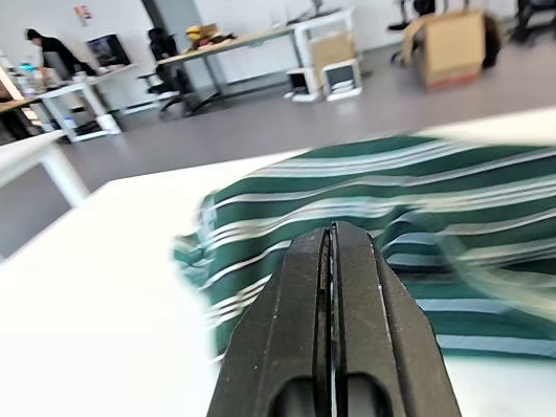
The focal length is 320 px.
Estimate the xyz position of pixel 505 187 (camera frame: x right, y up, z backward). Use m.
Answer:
(0.151, 0.014, -0.199)

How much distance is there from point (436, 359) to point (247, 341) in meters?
0.03

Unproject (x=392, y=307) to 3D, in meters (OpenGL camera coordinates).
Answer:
(0.022, -0.019, -0.060)

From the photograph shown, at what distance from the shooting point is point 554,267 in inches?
6.74

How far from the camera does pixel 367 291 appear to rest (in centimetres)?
6.3

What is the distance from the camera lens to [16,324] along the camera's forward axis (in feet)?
1.23

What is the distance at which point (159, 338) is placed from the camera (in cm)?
27.3

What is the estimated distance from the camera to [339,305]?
0.06m

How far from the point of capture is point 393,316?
5.8cm

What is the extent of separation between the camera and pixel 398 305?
0.06 m

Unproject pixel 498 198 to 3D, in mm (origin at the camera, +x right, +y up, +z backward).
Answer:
(145, 7, -196)

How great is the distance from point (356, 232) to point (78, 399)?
284mm

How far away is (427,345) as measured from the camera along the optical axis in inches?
2.12

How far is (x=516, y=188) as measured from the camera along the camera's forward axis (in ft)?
0.65

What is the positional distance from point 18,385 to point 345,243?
354 mm
